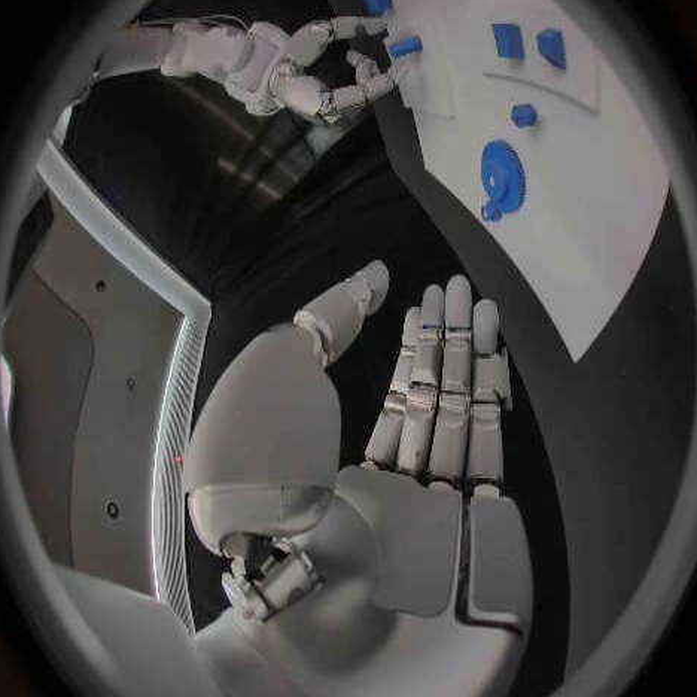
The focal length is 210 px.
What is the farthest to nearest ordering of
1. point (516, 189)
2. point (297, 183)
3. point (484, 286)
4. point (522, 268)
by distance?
point (297, 183), point (484, 286), point (522, 268), point (516, 189)

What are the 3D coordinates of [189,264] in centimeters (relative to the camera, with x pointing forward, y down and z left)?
(154.3, -65.0, 152.2)

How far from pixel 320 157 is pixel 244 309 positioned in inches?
40.58

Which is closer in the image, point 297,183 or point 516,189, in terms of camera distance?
point 516,189

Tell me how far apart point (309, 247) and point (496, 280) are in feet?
3.88

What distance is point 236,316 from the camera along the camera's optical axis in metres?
1.51

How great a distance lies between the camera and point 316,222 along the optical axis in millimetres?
1294

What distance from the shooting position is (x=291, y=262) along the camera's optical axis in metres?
1.29

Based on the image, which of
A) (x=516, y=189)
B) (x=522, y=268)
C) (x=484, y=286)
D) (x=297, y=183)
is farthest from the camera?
(x=297, y=183)

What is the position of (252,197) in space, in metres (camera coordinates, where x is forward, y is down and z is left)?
(1.199, -0.857, 0.682)

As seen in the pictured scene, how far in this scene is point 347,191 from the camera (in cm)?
123.0

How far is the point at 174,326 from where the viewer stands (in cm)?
148.0

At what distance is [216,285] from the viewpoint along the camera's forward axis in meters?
1.78

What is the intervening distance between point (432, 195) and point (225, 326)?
171.7cm

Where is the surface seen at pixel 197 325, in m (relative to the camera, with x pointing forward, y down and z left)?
(1.658, -0.184, 1.471)

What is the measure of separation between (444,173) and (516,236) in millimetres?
181

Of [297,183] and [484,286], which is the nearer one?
[484,286]

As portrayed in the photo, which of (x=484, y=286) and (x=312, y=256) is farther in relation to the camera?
(x=312, y=256)

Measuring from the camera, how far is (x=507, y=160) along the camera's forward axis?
112 millimetres

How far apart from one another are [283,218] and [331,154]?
1.733 feet

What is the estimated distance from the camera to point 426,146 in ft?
0.93

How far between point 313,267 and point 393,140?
781 millimetres

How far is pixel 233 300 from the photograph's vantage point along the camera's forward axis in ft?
5.38
